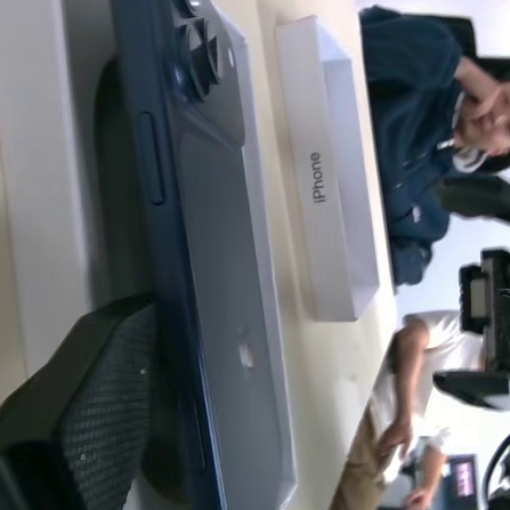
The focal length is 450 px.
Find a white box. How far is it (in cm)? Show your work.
Pixel: (316, 73)
Edges: (309, 17), (351, 320)
Apparent span = sqrt((351 - 309)^2 + (320 - 17)^2) = 306 px
Real span: about 20.8 cm
Depth = focal length * real span / apparent span = 450 * 20.8 / 306 = 30.6 cm
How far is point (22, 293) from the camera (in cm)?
9.2
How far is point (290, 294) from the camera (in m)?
0.270
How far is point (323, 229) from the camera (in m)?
0.312
